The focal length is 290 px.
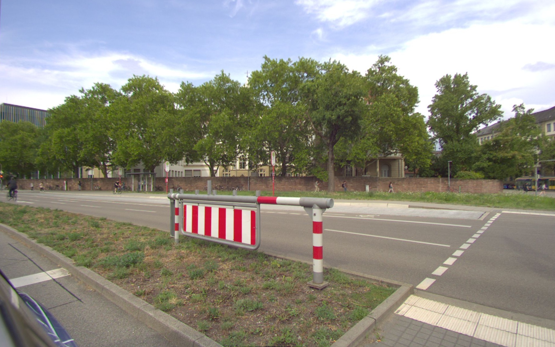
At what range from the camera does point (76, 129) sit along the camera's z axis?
4434 cm

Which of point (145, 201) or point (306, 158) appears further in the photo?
point (306, 158)

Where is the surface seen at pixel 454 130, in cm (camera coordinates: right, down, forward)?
(3567, -804, 5683)

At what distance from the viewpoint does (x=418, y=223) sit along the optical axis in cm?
857

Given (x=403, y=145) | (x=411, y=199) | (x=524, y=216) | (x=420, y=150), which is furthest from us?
(x=403, y=145)

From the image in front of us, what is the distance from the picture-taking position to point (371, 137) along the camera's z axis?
37377mm

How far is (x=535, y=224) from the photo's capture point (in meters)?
8.28

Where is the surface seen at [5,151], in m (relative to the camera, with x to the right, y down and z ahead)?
(-57.94, -4.47, 62.28)

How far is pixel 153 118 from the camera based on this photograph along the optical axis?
42366mm

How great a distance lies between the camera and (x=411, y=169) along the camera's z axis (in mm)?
71665

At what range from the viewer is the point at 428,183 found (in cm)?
4156

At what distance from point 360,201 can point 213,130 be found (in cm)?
2680

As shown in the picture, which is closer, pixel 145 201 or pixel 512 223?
pixel 512 223

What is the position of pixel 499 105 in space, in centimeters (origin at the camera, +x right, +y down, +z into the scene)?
(4165, -1201, 5306)

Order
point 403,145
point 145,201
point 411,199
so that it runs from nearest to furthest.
point 411,199 < point 145,201 < point 403,145

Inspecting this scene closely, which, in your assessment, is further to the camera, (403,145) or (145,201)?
(403,145)

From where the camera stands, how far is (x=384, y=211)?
12330 millimetres

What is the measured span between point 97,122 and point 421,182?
50129 millimetres

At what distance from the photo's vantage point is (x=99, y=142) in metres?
45.4

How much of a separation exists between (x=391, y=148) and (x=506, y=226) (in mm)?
41324

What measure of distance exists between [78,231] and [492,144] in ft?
196

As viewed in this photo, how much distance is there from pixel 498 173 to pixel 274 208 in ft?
158

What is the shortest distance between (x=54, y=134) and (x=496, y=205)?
170ft
